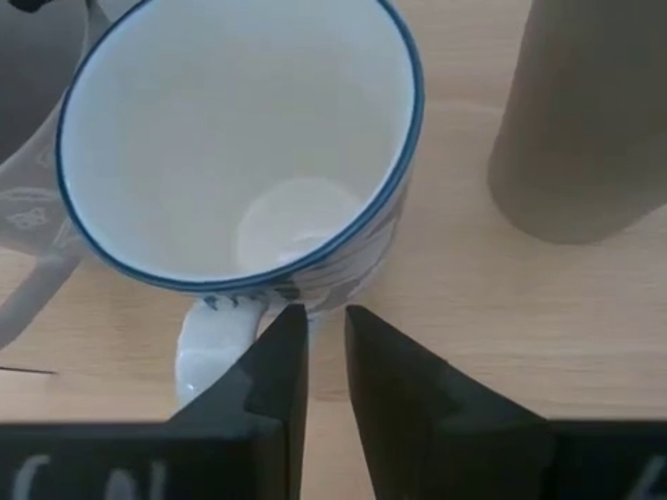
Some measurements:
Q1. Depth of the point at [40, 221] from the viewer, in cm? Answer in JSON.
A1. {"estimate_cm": 14}

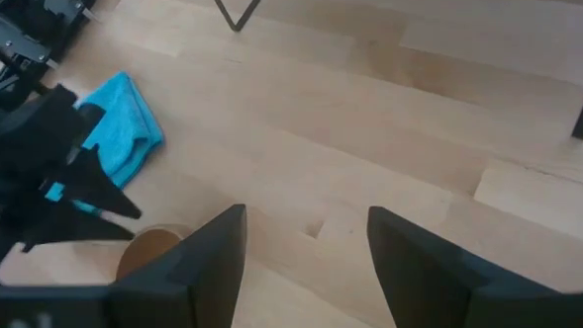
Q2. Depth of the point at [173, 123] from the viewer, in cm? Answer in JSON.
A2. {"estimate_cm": 42}

